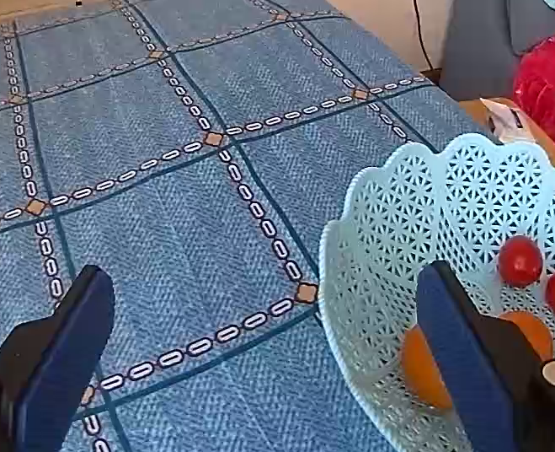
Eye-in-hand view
i need the depth for the surface at (156,217)
In centimetres, please. Just the number.
30.5

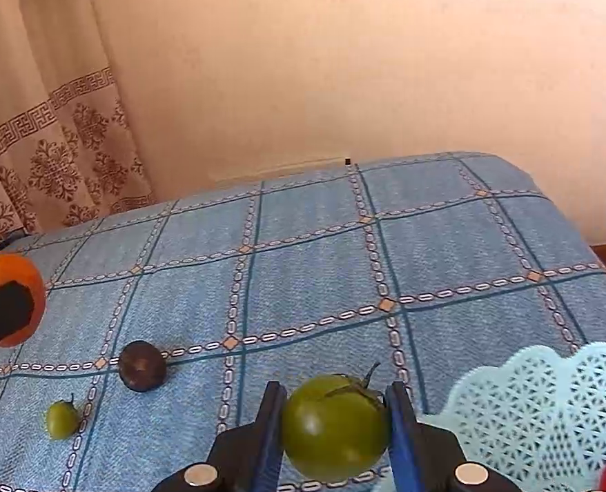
i need the depth for the surface at (14,323)
In centimetres, please. Just the number.
13.5

